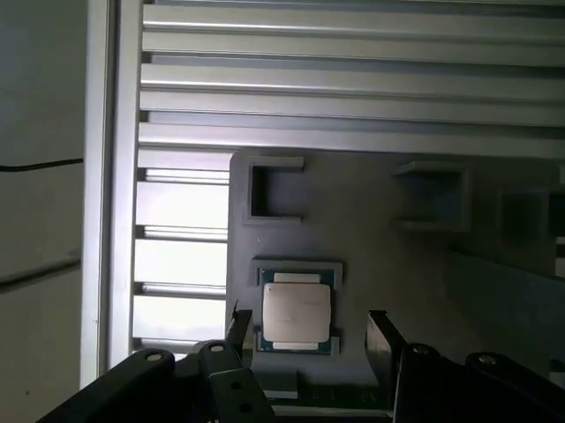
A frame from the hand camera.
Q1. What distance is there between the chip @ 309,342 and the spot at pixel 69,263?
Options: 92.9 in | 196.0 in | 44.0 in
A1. 44.0 in

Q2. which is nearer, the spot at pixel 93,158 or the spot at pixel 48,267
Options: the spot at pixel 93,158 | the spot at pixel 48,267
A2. the spot at pixel 93,158

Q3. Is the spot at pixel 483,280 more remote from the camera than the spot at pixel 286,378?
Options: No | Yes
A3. No

